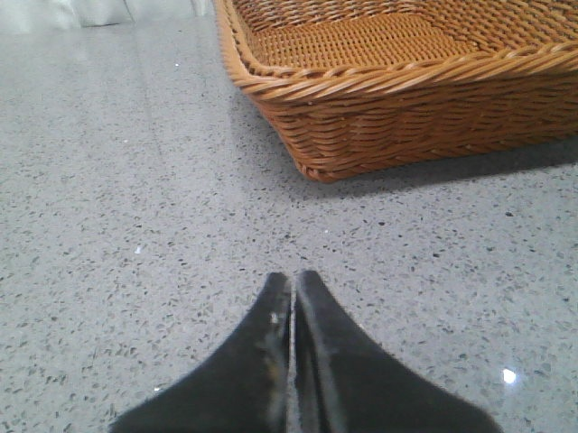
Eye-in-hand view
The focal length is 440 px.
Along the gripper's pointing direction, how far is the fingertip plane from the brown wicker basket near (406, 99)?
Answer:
I'd say 9.7cm.
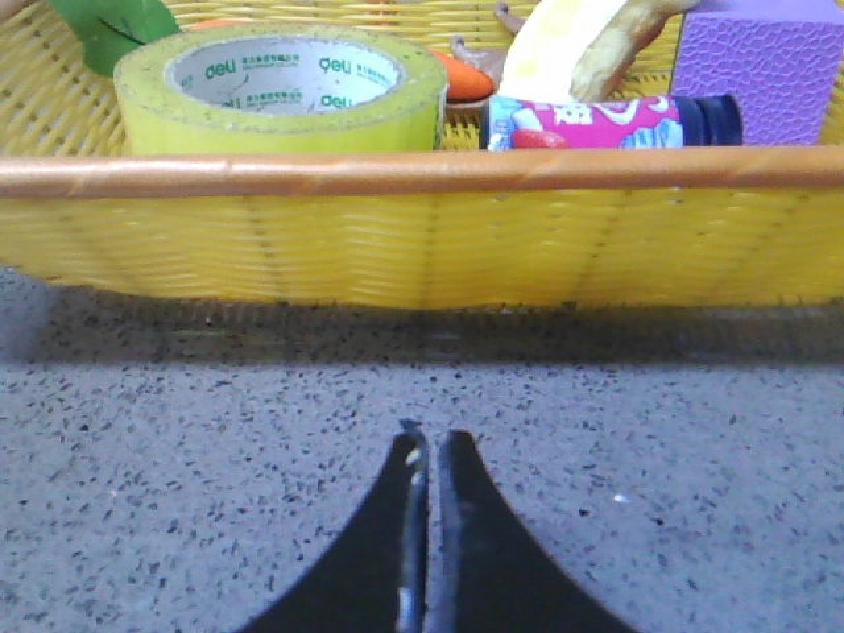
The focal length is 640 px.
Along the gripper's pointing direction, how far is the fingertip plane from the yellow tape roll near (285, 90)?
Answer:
I'd say 18.4cm.
